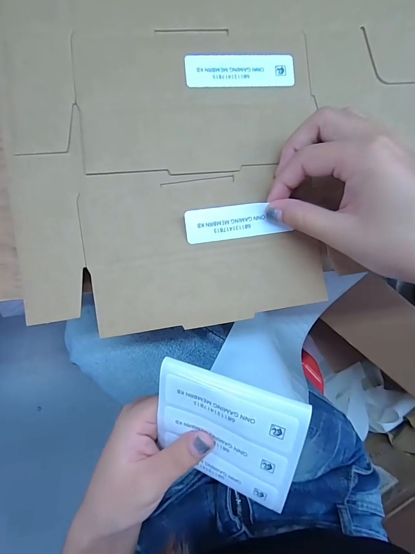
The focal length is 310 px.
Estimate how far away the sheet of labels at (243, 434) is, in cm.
17.9
